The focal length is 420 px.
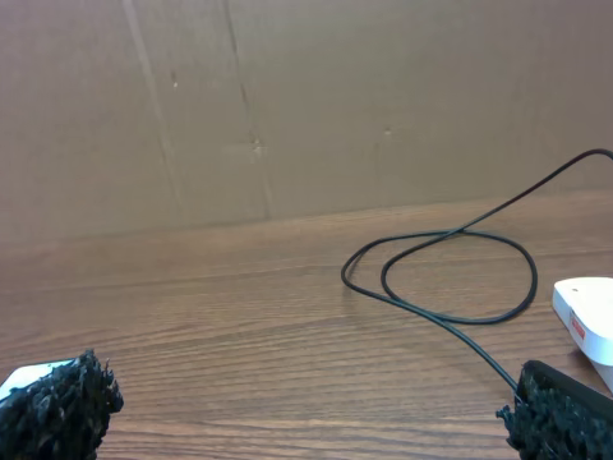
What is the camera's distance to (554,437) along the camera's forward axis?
0.261 feet

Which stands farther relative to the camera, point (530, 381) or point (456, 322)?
point (456, 322)

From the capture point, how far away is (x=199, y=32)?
558mm

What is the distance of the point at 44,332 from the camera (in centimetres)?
49.2

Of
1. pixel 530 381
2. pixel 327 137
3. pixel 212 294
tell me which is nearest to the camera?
pixel 530 381

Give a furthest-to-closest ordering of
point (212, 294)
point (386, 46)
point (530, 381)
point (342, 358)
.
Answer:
point (386, 46), point (212, 294), point (342, 358), point (530, 381)

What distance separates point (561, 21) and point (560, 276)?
32.2 centimetres

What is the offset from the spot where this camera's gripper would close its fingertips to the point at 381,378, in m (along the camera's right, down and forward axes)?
(0.058, 0.086, 0.238)

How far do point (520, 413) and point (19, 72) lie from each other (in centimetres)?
75.4

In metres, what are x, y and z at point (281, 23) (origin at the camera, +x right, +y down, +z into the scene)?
(-0.032, -0.270, 0.540)

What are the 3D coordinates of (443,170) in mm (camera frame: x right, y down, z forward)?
(198, -85, 590)

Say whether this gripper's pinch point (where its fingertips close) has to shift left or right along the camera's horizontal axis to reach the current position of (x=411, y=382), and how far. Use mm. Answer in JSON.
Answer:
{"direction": "right", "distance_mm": 81}

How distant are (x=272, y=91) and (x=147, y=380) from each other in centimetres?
39.6

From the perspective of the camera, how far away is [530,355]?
1.060 feet

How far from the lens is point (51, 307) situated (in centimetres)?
54.7

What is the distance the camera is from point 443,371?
0.33m

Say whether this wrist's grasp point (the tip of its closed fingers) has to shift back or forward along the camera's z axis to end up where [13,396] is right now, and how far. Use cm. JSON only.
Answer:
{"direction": "back", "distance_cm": 2.3}

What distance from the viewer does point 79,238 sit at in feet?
2.37

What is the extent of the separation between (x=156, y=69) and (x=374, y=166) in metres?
0.34

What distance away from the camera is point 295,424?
0.31 m

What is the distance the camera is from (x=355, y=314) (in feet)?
1.35

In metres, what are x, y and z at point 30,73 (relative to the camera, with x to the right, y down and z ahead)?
(-0.406, -0.230, 0.613)

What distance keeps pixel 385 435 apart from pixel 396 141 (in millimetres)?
406

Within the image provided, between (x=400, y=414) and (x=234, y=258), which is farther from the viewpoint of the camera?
(x=234, y=258)

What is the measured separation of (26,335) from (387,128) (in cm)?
52.7

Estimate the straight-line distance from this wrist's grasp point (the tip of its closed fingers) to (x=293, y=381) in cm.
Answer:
27.1

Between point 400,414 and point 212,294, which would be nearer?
point 400,414
